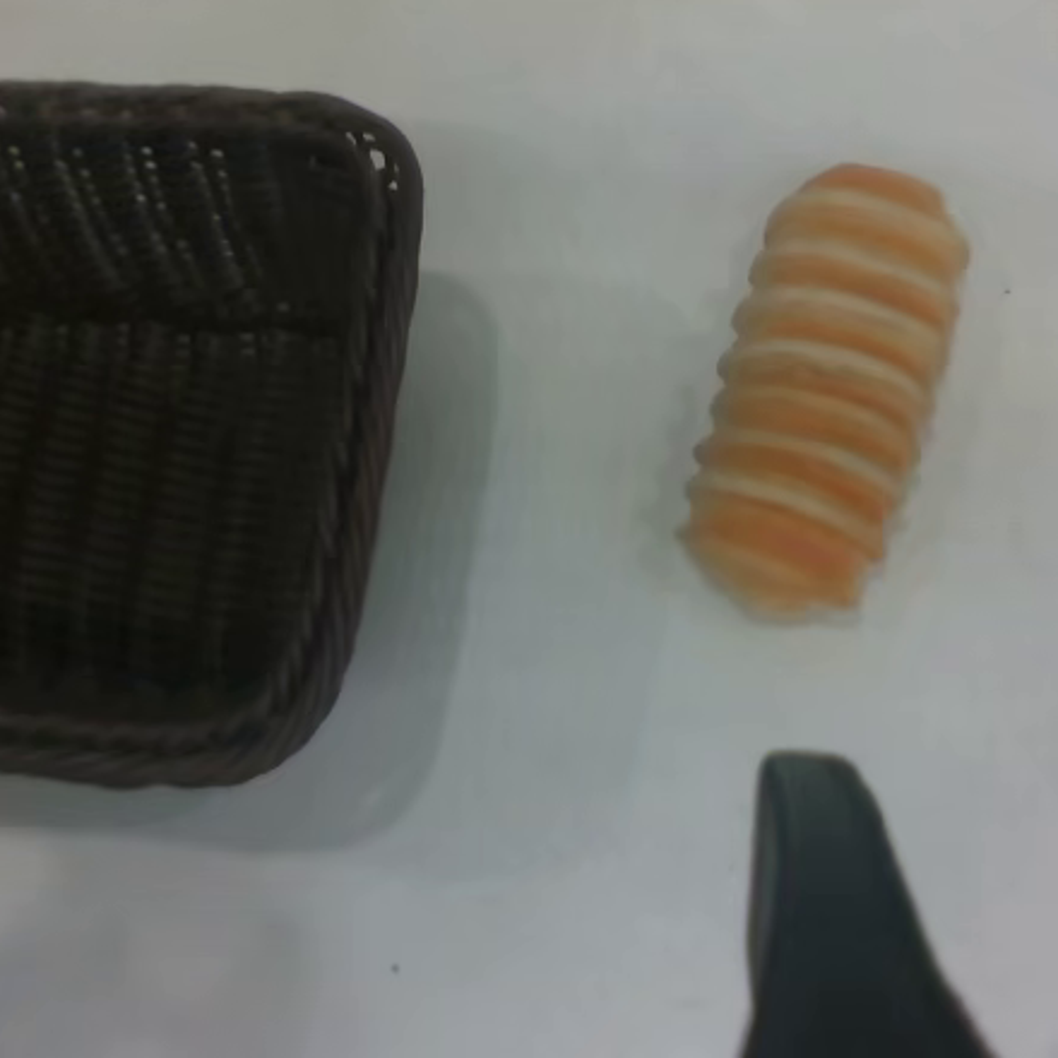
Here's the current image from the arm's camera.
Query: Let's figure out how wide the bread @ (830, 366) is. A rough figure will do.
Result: Approx. 6 centimeters.
